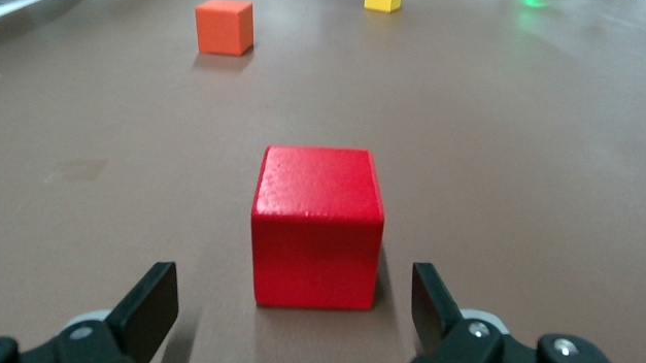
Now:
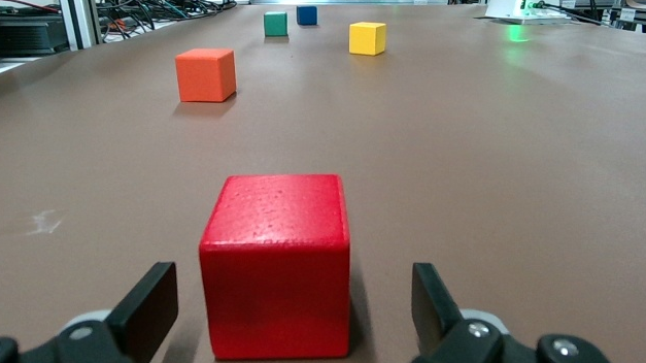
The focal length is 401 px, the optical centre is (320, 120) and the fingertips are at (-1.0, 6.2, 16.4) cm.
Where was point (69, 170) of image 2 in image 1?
[100, 120]
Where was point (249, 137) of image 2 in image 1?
[270, 96]
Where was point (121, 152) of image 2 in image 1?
[147, 104]
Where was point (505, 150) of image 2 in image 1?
[516, 123]
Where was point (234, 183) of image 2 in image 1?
[274, 152]
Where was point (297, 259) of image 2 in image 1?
[336, 230]
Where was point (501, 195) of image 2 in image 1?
[510, 170]
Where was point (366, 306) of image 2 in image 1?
[386, 267]
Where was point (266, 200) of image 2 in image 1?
[306, 173]
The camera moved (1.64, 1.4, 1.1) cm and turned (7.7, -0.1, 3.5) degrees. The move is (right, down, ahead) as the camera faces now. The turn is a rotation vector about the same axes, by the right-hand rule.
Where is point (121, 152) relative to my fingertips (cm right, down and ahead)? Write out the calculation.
Match in image 1: (147, 104)
Lens distortion: small
Corrected for the turn = (147, 104) rotated by (-7.7, 0.1, -3.5) degrees = (148, 169)
Shift in x = 148 - 121 = 27 px
Pixels from centre = 148 - 320 = -172 px
Depth = (focal length * move right - pixels from centre * move ahead) / shift = (401 * 1.64 - (-172) * 1.1) / 27 = (657.64 - (-189.2)) / 27 = 846.84 / 27 = 31.4 cm
Right of the camera ≈ -15.8 cm
Down from the camera ≈ 2.5 cm
Offset = (right, down, depth) - fingertips = (-15.8, 2.5, 31.4) - (-1.0, 6.2, 16.4) = (-14.8, -3.7, 15.0) cm
Would closing now pinch that exact spot? no
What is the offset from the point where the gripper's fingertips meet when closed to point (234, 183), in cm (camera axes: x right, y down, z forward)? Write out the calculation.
Match in image 1: (274, 152)
Lens distortion: small
Corrected for the turn = (274, 152) rotated by (-7.7, 0.1, -3.5) degrees = (278, 210)
Shift in x = 278 - 234 = 44 px
Pixels from centre = 278 - 320 = -42 px
Depth = (focal length * move right - pixels from centre * move ahead) / shift = (401 * 1.64 - (-42) * 1.1) / 44 = (657.64 - (-46.2)) / 44 = 703.84 / 44 = 16.0 cm
Right of the camera = (x - centre x) * depth / focal length = (234 - 320) * 16.0 / 401 = -3.4 cm
Down from the camera = (y - centre y) * depth / focal length = (183 - 120) * 16.0 / 401 = 2.5 cm
Offset = (right, down, depth) - fingertips = (-3.4, 2.5, 16.0) - (-1.0, 6.2, 16.4) = (-2.4, -3.7, -0.4) cm
Would closing now pinch that exact spot? no
